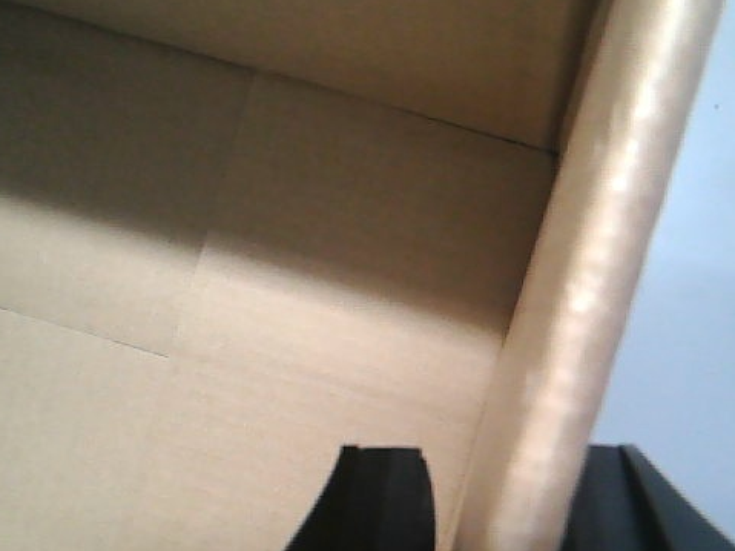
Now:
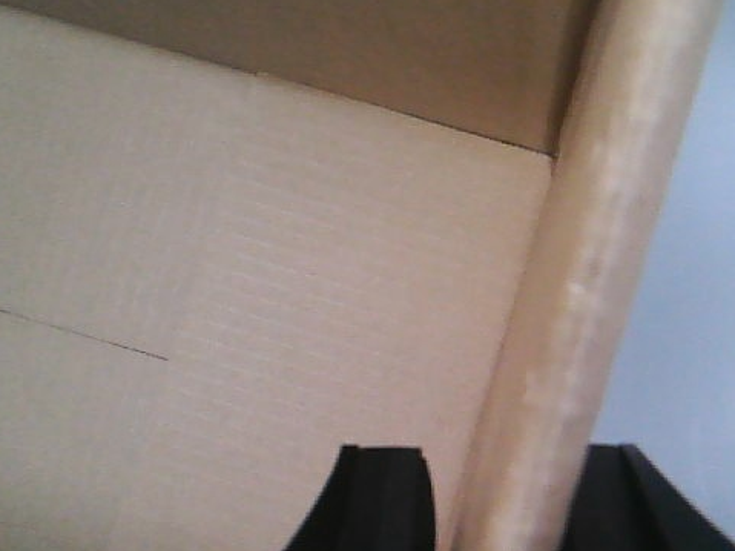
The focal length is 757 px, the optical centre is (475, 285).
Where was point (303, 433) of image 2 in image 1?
[311, 431]
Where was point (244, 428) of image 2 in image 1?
[254, 427]
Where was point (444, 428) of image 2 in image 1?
[450, 427]
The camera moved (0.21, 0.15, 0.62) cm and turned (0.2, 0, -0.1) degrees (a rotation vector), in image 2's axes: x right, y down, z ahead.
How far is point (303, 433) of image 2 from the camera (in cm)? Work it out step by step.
Same point in image 1: (311, 431)
Lens distortion: small
Without the rotation = (311, 431) rotated by (-0.2, 0, 0.1) degrees = (311, 433)
Parallax in x = 311 - 303 = 8 px, too small to triangulate
Depth by eye ≈ 29.3 cm
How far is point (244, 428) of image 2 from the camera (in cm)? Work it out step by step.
Same point in image 1: (254, 427)
Lens distortion: small
Without the rotation = (254, 427) rotated by (-0.2, 0, 0.1) degrees = (254, 429)
Parallax in x = 254 - 244 = 10 px
Pixels from centre = 254 - 475 = -221 px
Depth = (focal length * move right - pixels from centre * move ahead) / parallax = (757 * 0.21 - (-221) * 0.62) / 10 = (158.97 - (-137.02)) / 10 = 295.99 / 10 = 29.6 cm
